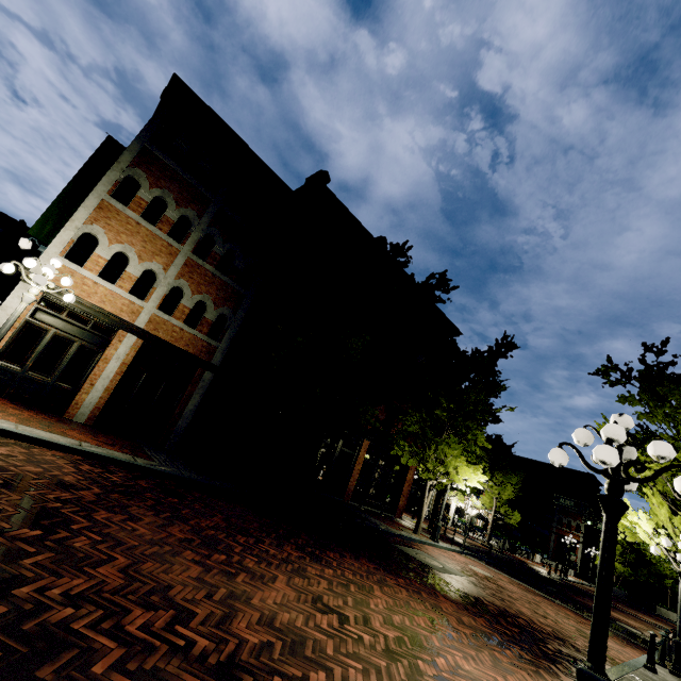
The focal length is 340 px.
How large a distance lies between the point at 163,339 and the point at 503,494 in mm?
32867

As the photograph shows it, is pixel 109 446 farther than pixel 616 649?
No

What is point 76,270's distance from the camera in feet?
34.7

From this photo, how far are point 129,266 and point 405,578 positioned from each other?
41.3 ft

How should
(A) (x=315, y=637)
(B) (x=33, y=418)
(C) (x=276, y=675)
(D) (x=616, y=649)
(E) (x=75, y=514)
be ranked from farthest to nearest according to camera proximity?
(D) (x=616, y=649) → (B) (x=33, y=418) → (E) (x=75, y=514) → (A) (x=315, y=637) → (C) (x=276, y=675)

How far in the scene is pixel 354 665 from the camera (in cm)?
386

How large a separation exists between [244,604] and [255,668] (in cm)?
112

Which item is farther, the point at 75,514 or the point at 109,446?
the point at 109,446

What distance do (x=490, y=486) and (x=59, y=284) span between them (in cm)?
3485

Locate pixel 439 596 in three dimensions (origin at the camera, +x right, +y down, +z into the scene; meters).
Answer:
(2.39, 6.14, 8.17)

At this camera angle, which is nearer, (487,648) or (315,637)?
(315,637)

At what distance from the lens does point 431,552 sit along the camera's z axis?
47.2ft

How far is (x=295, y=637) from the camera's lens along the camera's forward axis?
3926mm

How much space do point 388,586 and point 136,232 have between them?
12.9 meters

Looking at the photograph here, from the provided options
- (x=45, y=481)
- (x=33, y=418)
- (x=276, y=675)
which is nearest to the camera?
(x=276, y=675)

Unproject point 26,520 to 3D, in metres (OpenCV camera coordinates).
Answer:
(-3.75, 2.15, 4.06)

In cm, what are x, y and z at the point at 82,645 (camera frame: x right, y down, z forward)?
(-200, 236, 264)

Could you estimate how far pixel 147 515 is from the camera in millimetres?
5746

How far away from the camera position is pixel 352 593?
19.9 ft

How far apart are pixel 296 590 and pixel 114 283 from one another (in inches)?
431

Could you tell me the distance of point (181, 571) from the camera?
435 centimetres

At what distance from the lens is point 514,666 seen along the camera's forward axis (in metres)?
5.75

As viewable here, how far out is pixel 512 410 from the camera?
1894cm
